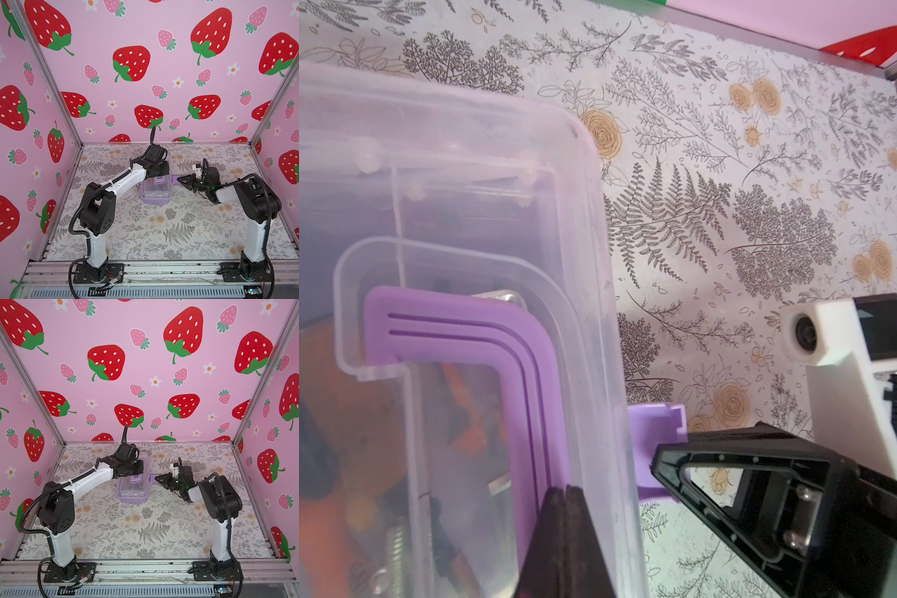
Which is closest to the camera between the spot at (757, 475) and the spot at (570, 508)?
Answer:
That's the spot at (570, 508).
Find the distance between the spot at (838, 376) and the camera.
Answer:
It's roughly 18.9 cm from the lens.
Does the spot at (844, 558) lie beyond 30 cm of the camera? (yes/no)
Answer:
no
